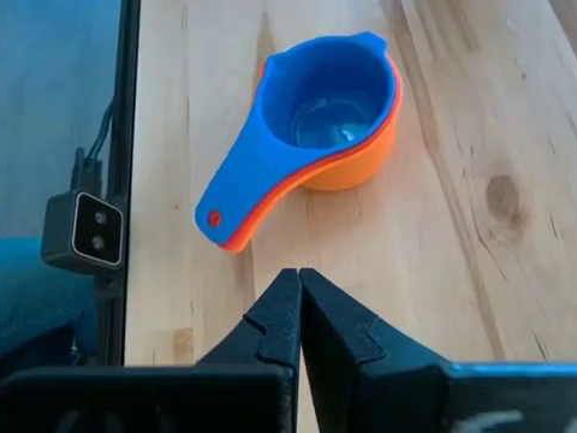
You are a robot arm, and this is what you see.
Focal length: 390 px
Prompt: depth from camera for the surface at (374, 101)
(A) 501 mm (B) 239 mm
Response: B

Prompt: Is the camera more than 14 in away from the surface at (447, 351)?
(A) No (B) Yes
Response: A

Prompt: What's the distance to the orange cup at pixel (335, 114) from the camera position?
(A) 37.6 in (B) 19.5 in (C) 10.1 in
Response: C

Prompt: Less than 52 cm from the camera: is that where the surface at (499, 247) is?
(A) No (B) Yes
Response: B

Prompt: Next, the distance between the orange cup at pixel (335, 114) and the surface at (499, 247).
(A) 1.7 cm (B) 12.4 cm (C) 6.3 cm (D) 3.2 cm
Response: B

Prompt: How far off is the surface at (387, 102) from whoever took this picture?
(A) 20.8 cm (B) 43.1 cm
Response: A

